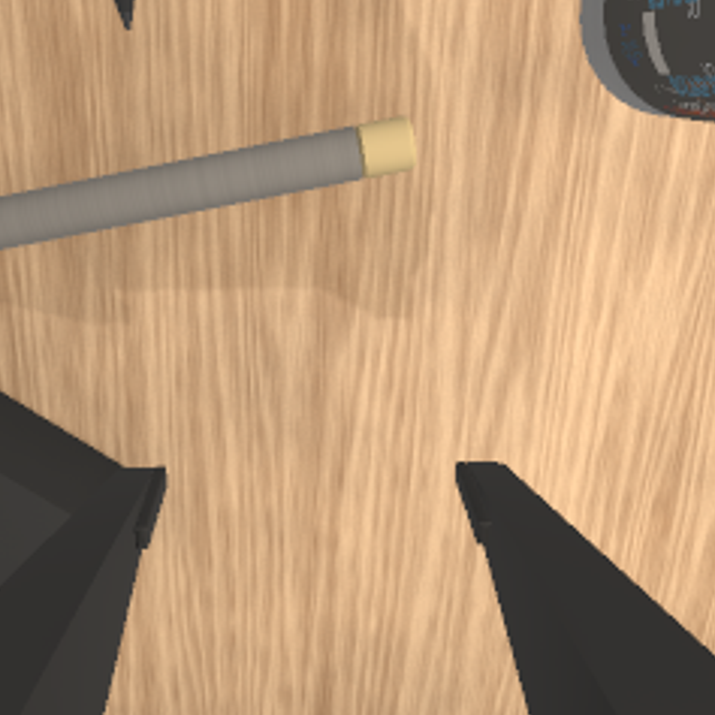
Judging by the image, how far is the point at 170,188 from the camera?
17.4 cm

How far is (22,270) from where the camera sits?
19.0 cm

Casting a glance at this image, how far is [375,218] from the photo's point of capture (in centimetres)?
19.2

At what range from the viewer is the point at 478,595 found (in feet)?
0.762

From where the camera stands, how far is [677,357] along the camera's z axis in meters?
0.210

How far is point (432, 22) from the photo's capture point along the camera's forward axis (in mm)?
178

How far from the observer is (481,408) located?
0.212 metres

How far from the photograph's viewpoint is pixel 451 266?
0.648 ft

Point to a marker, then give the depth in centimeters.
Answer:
(176,188), 17.4 centimeters
